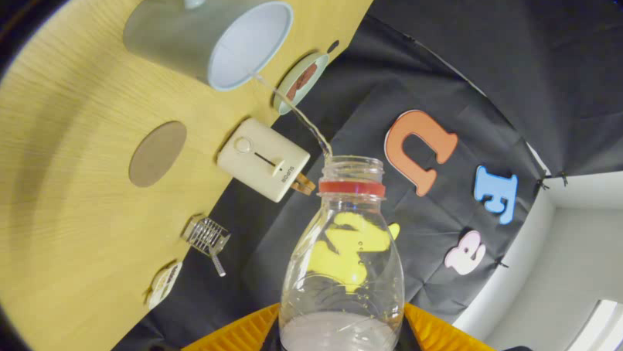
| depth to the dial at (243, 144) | 0.44 metres |
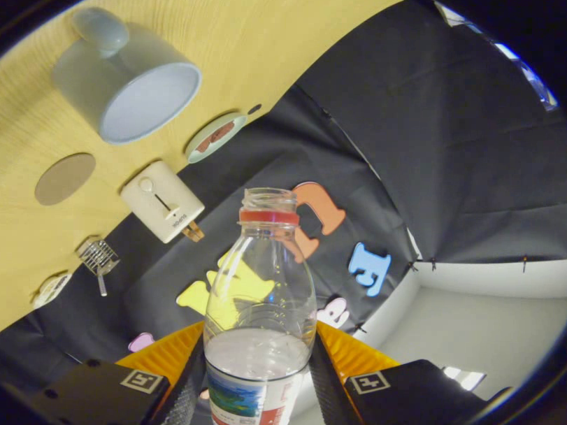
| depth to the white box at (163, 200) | 0.39 metres |
